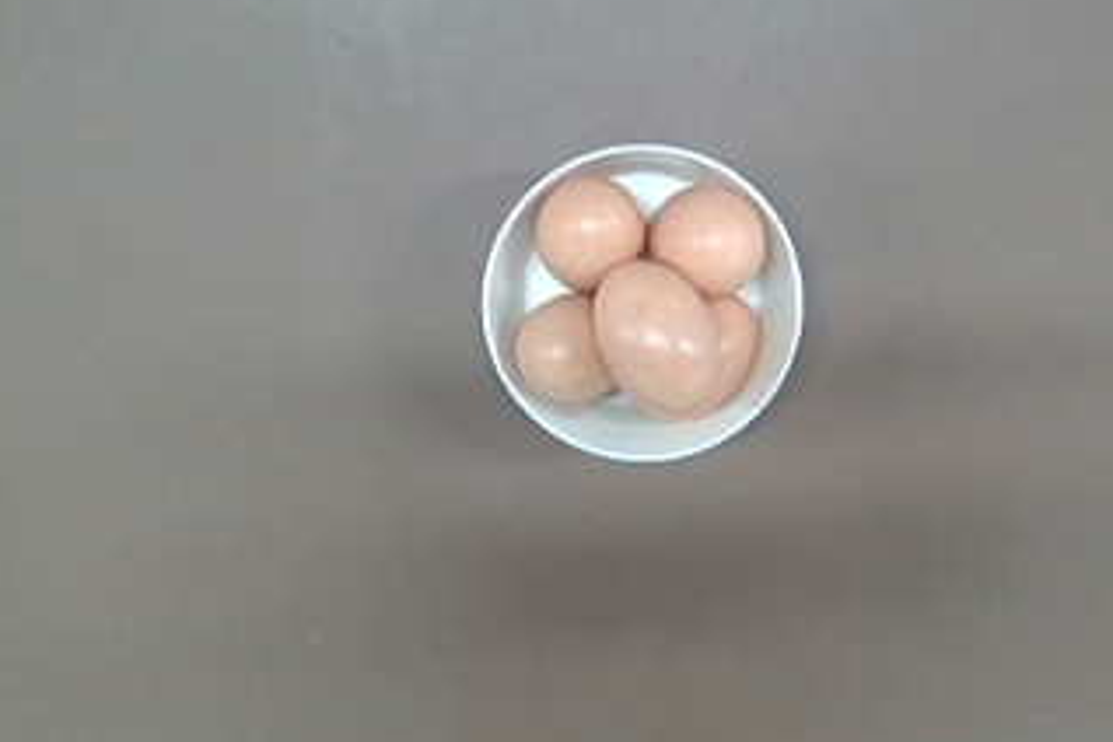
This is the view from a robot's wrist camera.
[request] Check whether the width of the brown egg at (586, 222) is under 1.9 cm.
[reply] No
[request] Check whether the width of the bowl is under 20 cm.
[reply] Yes
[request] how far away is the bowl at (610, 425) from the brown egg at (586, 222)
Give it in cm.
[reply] 8.2 cm
